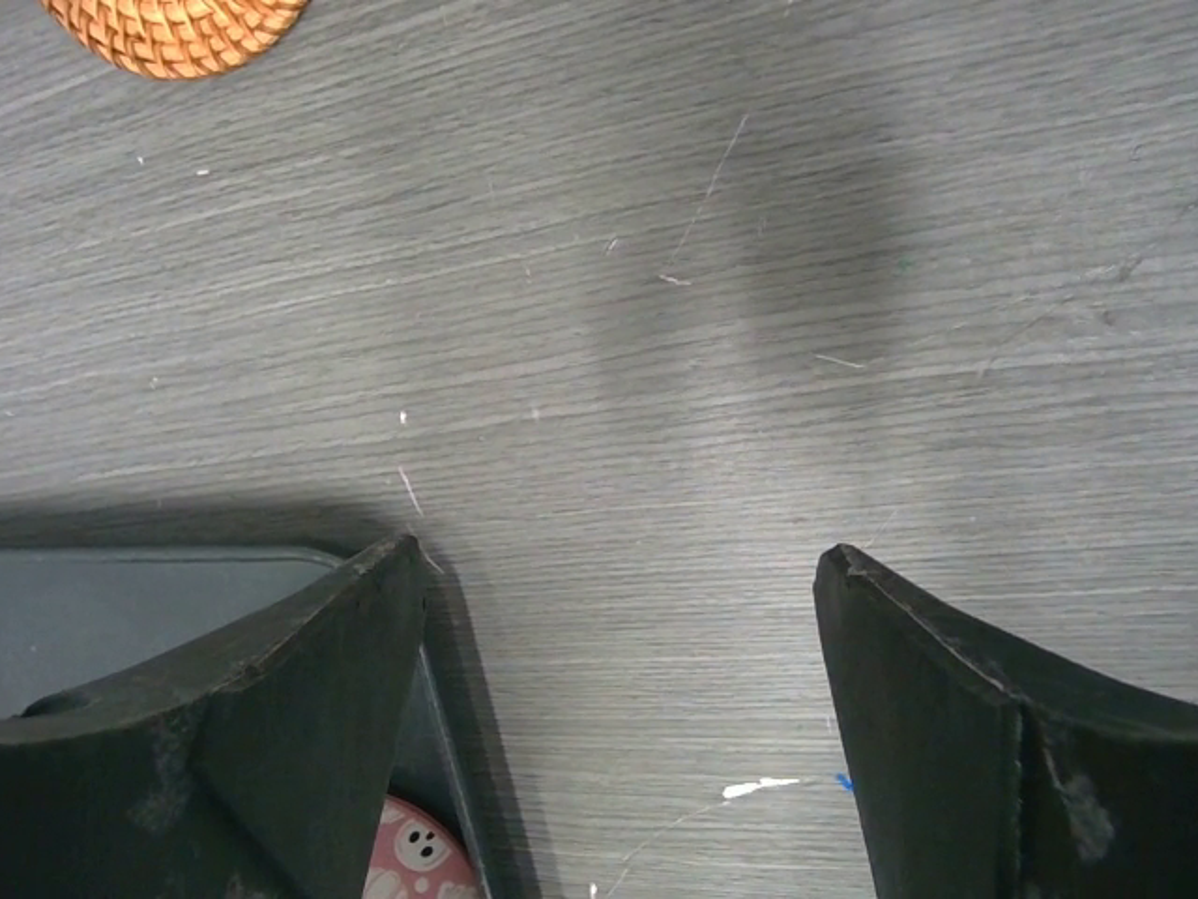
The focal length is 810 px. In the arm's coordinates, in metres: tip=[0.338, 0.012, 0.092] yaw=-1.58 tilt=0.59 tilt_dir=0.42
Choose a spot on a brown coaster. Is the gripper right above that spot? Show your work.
Brown coaster: at (173, 55)
Spot straight below the gripper: (702, 427)
Gap right in the image ≈ -0.145 m
Gap up in the image ≈ 0.097 m
Image right, in the arm's axes = (cos(yaw), sin(yaw)) = (cos(-1.58), sin(-1.58)) = (-0.009, -1.000)
Image up, in the arm's axes = (-sin(yaw), cos(yaw)) = (1.000, -0.009)
Move = gap right * image right + gap up * image up = -0.145 * (-0.009, -1.000) + 0.097 * (1.000, -0.009) = (0.098, 0.144) m
Target = tip + move = (0.338, 0.012) + (0.098, 0.144) = (0.436, 0.156) m
Distance to move = sqrt(0.098^2 + 0.144^2) = 0.174 m
Lined up (within 0.02 m)? 0.174 >= 0.02, so no
